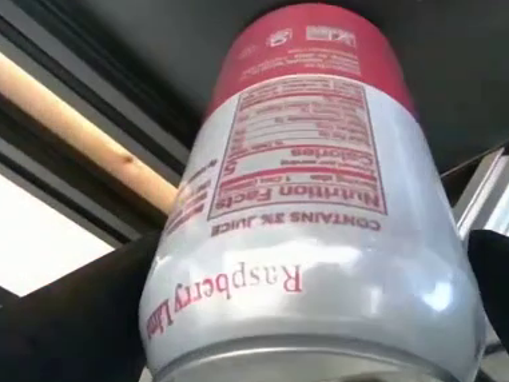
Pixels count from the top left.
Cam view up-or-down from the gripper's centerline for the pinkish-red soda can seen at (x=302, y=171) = Up.
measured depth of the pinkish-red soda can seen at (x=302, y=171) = 7.7 cm.
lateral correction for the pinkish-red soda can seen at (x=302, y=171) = Left 0.6 cm.
